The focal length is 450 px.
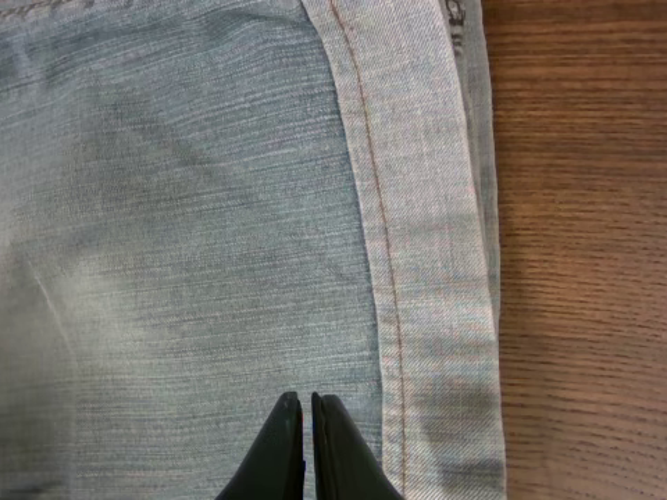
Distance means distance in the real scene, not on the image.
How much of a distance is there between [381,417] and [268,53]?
0.13m

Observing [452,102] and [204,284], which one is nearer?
[452,102]

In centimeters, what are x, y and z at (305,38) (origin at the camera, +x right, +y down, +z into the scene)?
(-1.0, -7.1, 14.9)

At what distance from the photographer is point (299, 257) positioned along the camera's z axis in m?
0.15

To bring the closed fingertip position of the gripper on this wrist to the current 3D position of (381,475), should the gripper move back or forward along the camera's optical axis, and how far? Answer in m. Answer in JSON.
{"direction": "back", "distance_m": 0.034}

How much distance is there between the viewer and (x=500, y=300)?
0.473ft

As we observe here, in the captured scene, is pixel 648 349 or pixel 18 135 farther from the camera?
pixel 18 135

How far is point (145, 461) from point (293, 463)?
5.32 inches

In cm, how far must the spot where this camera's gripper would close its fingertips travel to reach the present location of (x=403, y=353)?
5.6

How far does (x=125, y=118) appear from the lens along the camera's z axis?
0.16 meters

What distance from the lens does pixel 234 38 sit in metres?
0.15

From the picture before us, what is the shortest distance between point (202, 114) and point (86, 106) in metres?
0.05

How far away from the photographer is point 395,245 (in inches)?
5.70

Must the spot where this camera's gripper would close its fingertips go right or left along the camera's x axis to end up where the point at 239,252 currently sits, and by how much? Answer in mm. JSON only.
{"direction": "left", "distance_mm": 30}

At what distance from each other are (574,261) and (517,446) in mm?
62

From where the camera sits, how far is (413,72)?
0.14 meters

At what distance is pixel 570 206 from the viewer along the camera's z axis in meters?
0.14

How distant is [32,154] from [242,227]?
92 millimetres

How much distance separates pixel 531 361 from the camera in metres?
0.14

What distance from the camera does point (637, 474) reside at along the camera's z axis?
5.59 inches

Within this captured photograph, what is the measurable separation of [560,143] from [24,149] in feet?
0.64

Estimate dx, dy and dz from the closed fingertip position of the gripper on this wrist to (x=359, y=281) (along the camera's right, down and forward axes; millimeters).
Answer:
(12, -24, 55)

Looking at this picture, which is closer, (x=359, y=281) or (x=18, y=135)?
(x=359, y=281)

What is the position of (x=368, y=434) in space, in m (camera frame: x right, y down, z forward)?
(0.012, 0.060, 0.148)

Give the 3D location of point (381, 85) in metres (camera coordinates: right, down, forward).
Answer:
(0.015, -0.052, 0.142)
